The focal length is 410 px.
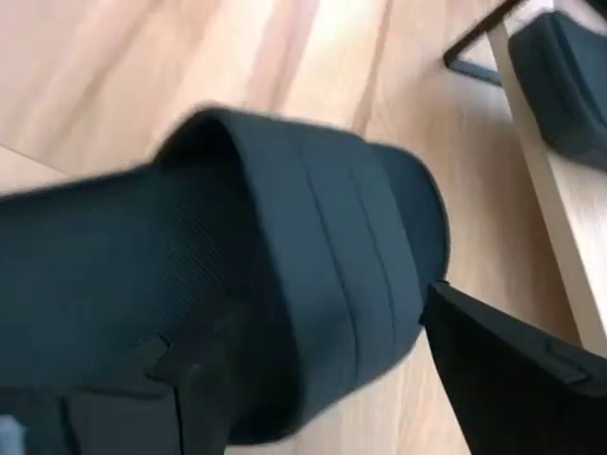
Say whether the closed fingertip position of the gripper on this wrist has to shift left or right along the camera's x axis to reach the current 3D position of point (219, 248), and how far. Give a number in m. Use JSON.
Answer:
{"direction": "left", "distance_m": 0.033}

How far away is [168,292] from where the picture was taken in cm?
11.4

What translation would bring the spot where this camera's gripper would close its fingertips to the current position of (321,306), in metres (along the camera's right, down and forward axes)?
(-0.004, 0.002, 0.000)

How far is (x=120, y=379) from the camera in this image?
0.190ft

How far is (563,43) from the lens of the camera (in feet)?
0.679

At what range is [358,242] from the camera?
0.408ft

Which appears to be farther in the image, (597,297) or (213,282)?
(597,297)

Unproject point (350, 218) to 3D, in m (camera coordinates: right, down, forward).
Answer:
(0.014, -0.003, 0.125)

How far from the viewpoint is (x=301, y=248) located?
0.362 ft

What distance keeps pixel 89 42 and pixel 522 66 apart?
0.673ft

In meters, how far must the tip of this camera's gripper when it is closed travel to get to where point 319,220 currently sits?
0.023

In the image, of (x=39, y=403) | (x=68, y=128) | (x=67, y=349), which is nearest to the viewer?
(x=39, y=403)

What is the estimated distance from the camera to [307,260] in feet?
0.361

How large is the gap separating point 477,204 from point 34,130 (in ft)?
0.761

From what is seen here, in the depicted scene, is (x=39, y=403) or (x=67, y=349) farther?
(x=67, y=349)

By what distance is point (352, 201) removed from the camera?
128 millimetres

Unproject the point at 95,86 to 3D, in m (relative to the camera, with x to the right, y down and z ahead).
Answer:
(-0.082, -0.055, 0.158)

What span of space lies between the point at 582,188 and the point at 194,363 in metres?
0.244

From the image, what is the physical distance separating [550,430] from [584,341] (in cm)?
18.1

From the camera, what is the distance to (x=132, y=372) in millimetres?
60

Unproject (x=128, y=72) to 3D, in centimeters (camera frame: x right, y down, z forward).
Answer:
(-7.2, -6.4, 16.7)

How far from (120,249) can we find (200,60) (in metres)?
0.110

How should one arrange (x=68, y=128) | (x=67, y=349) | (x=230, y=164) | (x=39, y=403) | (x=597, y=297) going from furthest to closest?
(x=597, y=297), (x=68, y=128), (x=230, y=164), (x=67, y=349), (x=39, y=403)

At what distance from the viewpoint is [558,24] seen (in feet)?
0.688

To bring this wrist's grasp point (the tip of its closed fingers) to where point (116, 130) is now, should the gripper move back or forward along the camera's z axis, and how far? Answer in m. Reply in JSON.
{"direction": "forward", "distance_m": 0.047}

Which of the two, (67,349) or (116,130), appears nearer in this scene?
(67,349)

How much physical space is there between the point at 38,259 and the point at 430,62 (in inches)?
10.21
